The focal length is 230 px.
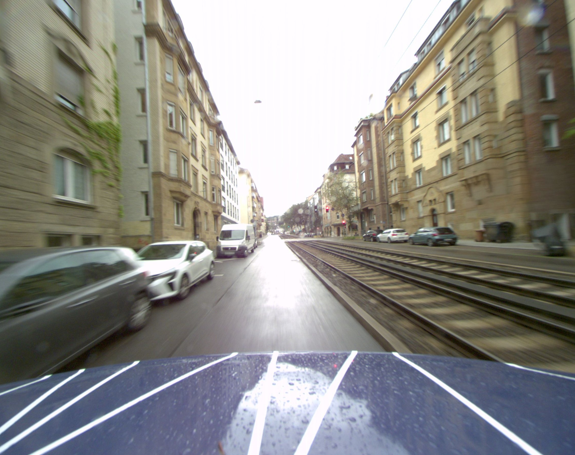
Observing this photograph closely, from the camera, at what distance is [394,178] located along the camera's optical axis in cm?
3040

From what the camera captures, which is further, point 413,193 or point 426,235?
point 413,193

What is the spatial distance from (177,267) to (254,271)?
15.9 ft

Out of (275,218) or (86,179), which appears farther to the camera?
(275,218)

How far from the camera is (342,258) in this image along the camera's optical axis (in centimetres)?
1370

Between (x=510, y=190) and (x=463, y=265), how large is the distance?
1159 cm

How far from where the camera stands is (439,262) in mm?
10048

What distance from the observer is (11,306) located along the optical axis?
2.74 meters

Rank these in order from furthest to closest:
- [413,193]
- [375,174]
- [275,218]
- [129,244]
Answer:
1. [275,218]
2. [375,174]
3. [413,193]
4. [129,244]

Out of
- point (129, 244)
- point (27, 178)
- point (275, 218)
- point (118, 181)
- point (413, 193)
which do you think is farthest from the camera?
point (275, 218)

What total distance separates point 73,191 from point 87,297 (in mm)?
7744

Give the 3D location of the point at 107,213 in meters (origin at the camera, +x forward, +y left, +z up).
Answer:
(9.30, 7.52, 0.60)

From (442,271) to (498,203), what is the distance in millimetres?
13175

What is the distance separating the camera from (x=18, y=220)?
19.5 ft

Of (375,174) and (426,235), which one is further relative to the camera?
(375,174)

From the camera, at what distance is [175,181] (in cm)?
1537

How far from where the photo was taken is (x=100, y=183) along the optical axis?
904cm

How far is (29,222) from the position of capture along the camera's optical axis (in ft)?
20.4

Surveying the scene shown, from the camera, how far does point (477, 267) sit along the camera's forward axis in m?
8.79

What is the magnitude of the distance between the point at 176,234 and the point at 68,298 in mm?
14200

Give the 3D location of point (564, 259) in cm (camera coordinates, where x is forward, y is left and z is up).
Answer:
(972, -1089, -130)

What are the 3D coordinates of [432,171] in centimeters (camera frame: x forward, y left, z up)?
(2450, -1453, 555)

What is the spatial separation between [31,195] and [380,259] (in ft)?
44.6
